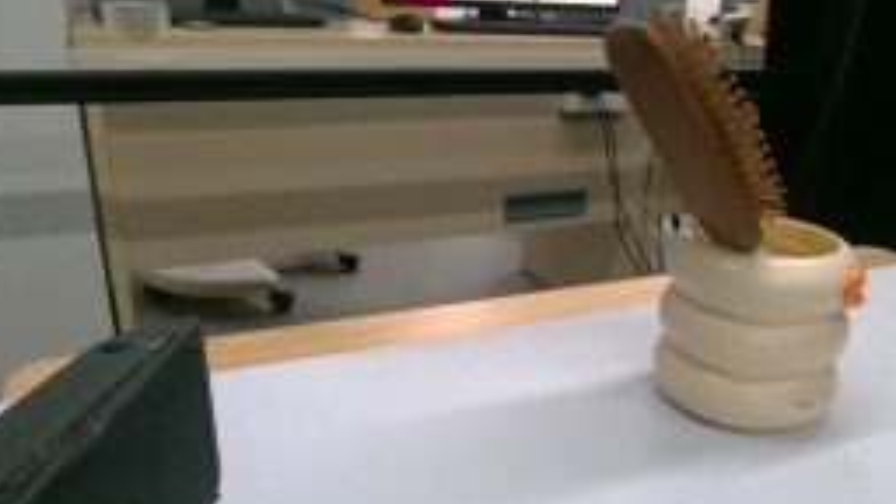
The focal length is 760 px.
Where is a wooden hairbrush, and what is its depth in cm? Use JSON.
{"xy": [687, 96], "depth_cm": 33.5}
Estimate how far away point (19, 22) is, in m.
1.182
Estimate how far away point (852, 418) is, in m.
0.435
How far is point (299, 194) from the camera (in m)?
1.494
